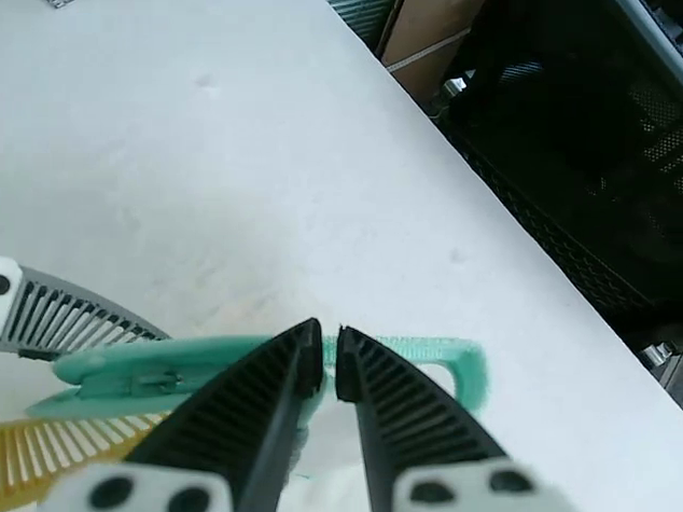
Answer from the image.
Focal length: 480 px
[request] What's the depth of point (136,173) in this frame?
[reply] approx. 0.369 m
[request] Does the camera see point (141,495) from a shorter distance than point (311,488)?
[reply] yes
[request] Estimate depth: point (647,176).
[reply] approx. 0.497 m
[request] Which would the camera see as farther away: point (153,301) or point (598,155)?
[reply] point (598,155)
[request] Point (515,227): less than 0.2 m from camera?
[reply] no
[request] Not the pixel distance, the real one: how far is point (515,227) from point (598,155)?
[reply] approx. 0.141 m
